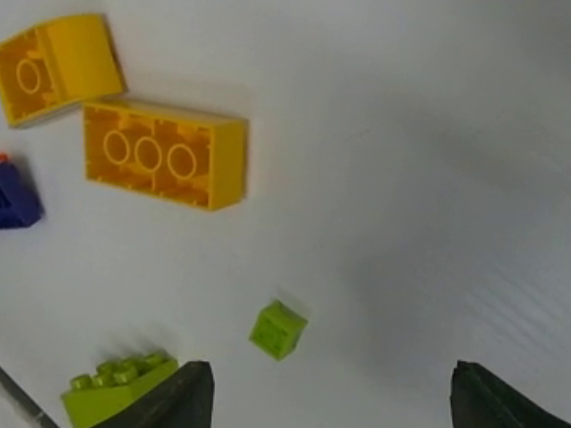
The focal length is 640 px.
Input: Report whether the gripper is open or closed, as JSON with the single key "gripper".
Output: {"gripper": "open"}
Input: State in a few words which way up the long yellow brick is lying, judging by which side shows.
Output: On its side, hollow underside showing
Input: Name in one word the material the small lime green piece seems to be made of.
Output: Plastic
Input: What's the actual width across the long yellow brick at 165,155 in cm?
Output: 3.5
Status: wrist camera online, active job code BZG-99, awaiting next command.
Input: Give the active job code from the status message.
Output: BZG-99
